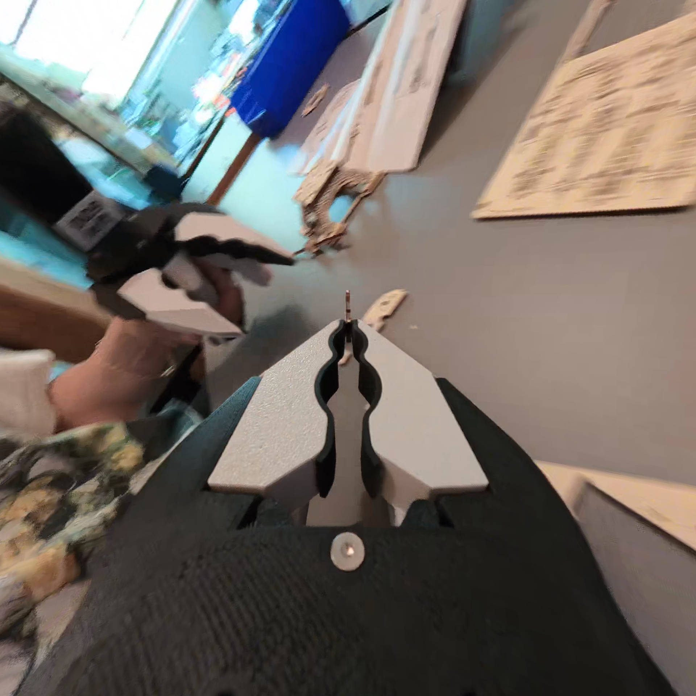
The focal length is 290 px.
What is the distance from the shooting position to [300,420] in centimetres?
7.9

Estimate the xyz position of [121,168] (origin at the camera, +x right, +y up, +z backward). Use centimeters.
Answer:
(-373.1, 296.1, -480.4)

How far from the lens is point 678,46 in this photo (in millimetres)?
135

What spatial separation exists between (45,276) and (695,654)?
4.124ft

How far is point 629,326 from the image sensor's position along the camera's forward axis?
108 mm

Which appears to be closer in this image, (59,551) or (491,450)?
(491,450)

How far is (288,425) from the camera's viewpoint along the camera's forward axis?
7.8 cm

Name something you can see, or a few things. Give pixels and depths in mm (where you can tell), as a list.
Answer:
- paper sheet (587, 143): 147 mm
- half-built wooden tower (331, 203)

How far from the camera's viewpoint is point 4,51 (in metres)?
3.645

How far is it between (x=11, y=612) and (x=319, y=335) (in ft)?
0.821

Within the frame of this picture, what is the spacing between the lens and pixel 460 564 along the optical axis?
48mm

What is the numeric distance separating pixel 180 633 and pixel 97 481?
0.973 ft

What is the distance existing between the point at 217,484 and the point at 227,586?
22 millimetres

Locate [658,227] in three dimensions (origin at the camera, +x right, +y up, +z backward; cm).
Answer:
(12.2, 4.7, -11.4)

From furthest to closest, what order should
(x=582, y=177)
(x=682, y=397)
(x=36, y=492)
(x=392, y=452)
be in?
(x=36, y=492)
(x=582, y=177)
(x=682, y=397)
(x=392, y=452)

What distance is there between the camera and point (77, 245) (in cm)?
21.1

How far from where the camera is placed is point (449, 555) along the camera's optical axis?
0.049 m

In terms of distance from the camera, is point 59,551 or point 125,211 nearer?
point 59,551
